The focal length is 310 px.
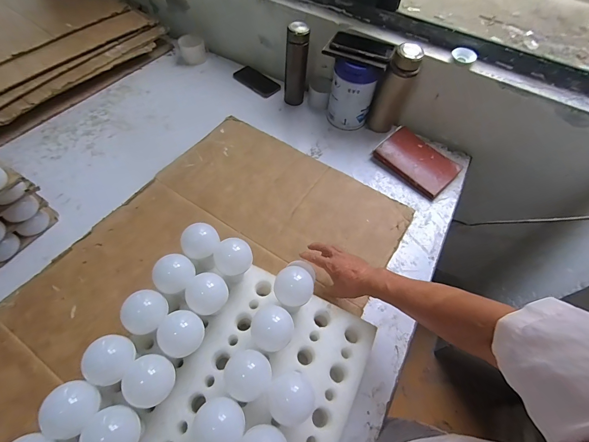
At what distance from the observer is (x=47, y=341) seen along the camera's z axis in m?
0.588

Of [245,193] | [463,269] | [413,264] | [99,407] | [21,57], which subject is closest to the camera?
[99,407]

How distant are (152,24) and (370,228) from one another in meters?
1.033

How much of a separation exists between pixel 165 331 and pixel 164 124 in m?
0.683

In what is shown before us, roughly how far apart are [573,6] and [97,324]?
5.633 feet

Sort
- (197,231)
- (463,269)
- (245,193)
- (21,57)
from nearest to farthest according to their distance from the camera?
(197,231) < (245,193) < (21,57) < (463,269)

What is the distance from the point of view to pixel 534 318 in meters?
0.327

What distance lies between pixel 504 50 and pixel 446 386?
1.192 m

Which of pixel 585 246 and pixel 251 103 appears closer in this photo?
pixel 585 246

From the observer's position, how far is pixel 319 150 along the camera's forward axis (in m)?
0.899

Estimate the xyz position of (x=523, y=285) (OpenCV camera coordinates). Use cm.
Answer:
(68.9, 19.3, 93.2)

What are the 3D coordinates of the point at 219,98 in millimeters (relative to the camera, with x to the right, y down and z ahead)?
(-242, -396, 1001)

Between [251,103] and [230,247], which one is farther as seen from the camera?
[251,103]

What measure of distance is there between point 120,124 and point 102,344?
2.291 ft

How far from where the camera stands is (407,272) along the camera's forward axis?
71.0 centimetres

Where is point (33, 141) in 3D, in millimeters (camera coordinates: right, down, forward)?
(-724, -222, 858)

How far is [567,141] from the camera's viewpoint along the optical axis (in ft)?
2.510

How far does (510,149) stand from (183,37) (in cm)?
108.9

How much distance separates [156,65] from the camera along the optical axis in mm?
1094

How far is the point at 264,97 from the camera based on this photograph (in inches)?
40.21

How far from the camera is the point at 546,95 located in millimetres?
742

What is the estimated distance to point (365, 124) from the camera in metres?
0.952

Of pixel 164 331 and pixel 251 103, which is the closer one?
pixel 164 331
